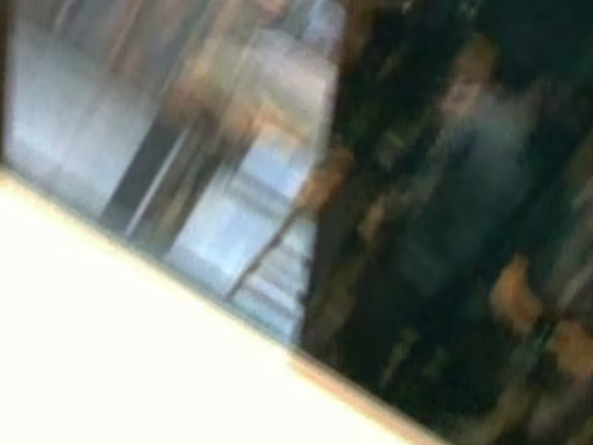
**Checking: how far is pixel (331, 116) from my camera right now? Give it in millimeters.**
Somewhere near 475 millimeters.

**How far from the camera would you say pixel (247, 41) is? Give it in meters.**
Pixel (247, 41) sits about 0.474 meters away.

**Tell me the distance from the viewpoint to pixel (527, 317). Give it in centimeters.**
Around 48.8 centimeters.

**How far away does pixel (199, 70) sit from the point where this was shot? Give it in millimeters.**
About 481 millimeters.

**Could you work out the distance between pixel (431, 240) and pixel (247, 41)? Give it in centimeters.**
Best guess: 16.5 centimeters.

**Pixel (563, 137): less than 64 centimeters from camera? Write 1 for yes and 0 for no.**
1

